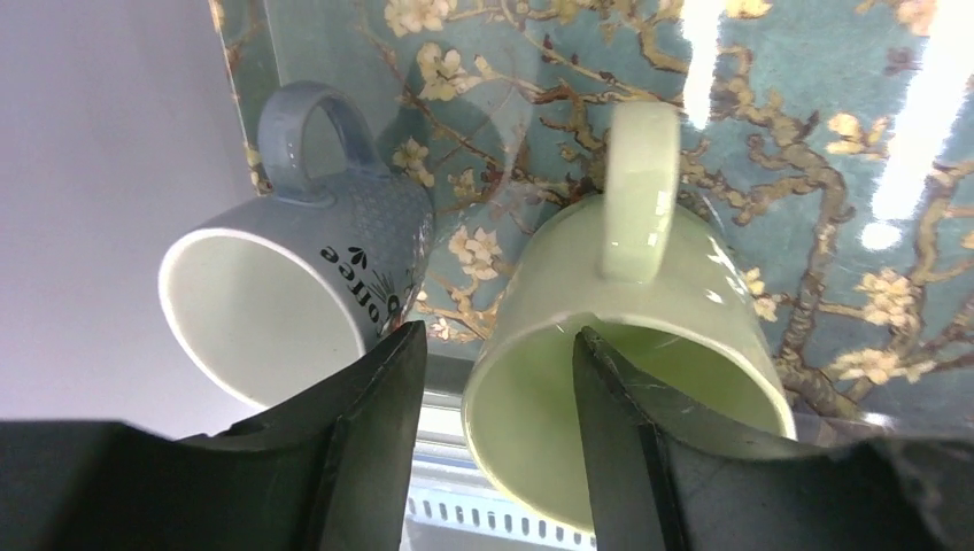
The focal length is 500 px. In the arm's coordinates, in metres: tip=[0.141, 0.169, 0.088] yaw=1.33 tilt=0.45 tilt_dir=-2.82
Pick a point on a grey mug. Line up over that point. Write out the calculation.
Grey mug: at (345, 229)
Spot straight below the gripper: (495, 339)
Gap right in the picture ~ -0.045 m
Gap up in the picture ~ 0.031 m
Picture right, in the arm's axes = (cos(yaw), sin(yaw)) = (cos(1.33), sin(1.33)) = (0.238, 0.971)
Picture up, in the arm's axes = (-sin(yaw), cos(yaw)) = (-0.971, 0.238)
Move = gap right * picture right + gap up * picture up = -0.045 * (0.238, 0.971) + 0.031 * (-0.971, 0.238) = (-0.041, -0.036) m
Target = tip + move = (0.141, 0.169) + (-0.041, -0.036) = (0.100, 0.133) m
Distance to move = sqrt((-0.041)**2 + (-0.036)**2) = 0.055 m
Already lined up (within 0.02 m)? 0.055 >= 0.02, so no
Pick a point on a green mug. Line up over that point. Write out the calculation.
Green mug: at (677, 293)
Spot straight below the gripper: (495, 339)
Gap right in the picture ~ 0.048 m
Gap up in the picture ~ 0.027 m
Picture right, in the arm's axes = (cos(yaw), sin(yaw)) = (cos(1.33), sin(1.33)) = (0.238, 0.971)
Picture up, in the arm's axes = (-sin(yaw), cos(yaw)) = (-0.971, 0.238)
Move = gap right * picture right + gap up * picture up = 0.048 * (0.238, 0.971) + 0.027 * (-0.971, 0.238) = (-0.015, 0.053) m
Target = tip + move = (0.141, 0.169) + (-0.015, 0.053) = (0.126, 0.222) m
Distance to move = sqrt((-0.015)**2 + 0.053**2) = 0.055 m
Already lined up (within 0.02 m)? 0.055 >= 0.02, so no
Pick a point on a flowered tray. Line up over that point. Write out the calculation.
Flowered tray: at (827, 116)
Spot straight below the gripper: (495, 339)
Gap right in the picture ~ 0.094 m
Gap up in the picture ~ 0.059 m
Picture right, in the arm's axes = (cos(yaw), sin(yaw)) = (cos(1.33), sin(1.33)) = (0.238, 0.971)
Picture up, in the arm's axes = (-sin(yaw), cos(yaw)) = (-0.971, 0.238)
Move = gap right * picture right + gap up * picture up = 0.094 * (0.238, 0.971) + 0.059 * (-0.971, 0.238) = (-0.035, 0.105) m
Target = tip + move = (0.141, 0.169) + (-0.035, 0.105) = (0.106, 0.274) m
Distance to move = sqrt((-0.035)**2 + 0.105**2) = 0.111 m
Already lined up (within 0.02 m)? 0.111 >= 0.02, so no
